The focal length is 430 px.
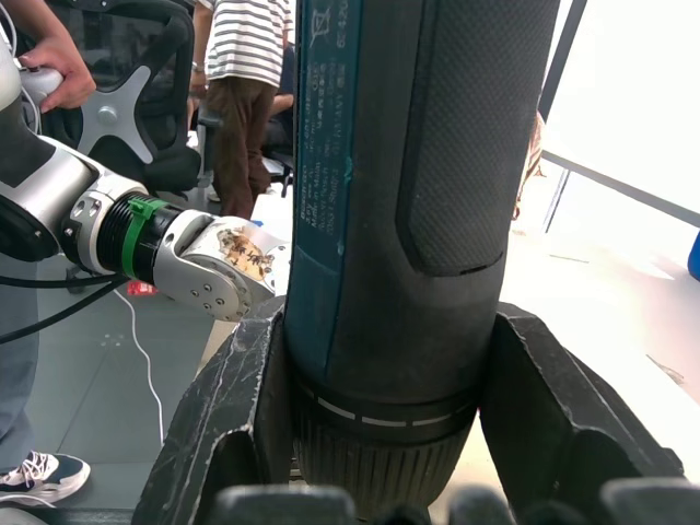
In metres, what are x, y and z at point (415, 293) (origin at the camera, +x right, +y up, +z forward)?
(0.009, -0.004, 0.063)

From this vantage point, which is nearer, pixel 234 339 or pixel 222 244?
pixel 234 339

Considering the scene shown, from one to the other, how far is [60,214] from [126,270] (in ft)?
0.18

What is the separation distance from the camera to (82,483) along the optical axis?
903mm

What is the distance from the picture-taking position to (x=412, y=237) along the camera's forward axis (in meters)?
0.06

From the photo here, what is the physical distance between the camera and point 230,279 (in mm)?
253

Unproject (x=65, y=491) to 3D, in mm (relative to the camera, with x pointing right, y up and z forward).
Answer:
(-597, -471, 884)

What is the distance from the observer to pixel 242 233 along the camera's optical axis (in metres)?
0.27

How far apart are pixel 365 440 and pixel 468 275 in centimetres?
3.4

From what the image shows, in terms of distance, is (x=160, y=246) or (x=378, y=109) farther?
(x=160, y=246)

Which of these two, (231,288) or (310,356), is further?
(231,288)

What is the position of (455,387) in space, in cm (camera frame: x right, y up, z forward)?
(1.8, -2.1, 7.4)

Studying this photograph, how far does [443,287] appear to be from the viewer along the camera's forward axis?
0.06 m

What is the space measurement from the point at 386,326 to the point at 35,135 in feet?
1.00

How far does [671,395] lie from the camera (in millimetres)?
360

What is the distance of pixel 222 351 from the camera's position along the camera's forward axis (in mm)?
71

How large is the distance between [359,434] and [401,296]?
0.03 m

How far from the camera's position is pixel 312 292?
6.8cm

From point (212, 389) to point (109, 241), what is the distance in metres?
0.25

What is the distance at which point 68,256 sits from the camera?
28.3 centimetres
